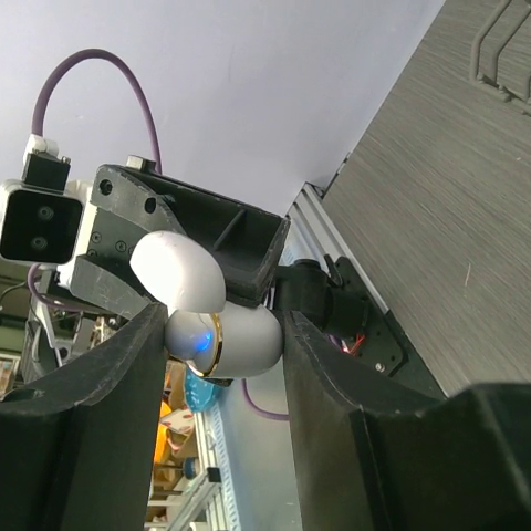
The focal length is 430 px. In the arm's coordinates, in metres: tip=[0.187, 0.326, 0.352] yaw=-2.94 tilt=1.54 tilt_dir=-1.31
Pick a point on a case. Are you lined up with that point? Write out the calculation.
Case: pixel (248, 340)
Spot straight below the gripper: (224, 317)
Gap right in the picture ≈ 0.014 m
Gap up in the picture ≈ -0.015 m
Picture right, in the arm's axes = (cos(yaw), sin(yaw)) = (cos(-2.94), sin(-2.94)) = (-0.980, -0.200)
Picture up, in the arm's axes = (-sin(yaw), cos(yaw)) = (0.200, -0.980)
Move = gap right × picture right + gap up × picture up = 0.014 × (-0.980, -0.200) + (-0.015) × (0.200, -0.980) = (-0.017, 0.012) m
Goal = tip + move = (0.187, 0.326) + (-0.017, 0.012) = (0.170, 0.338) m
Distance to move = √((-0.017)² + 0.012²) = 0.021 m
Lined up (within 0.02 m)? 0.021 ≥ 0.02, so no
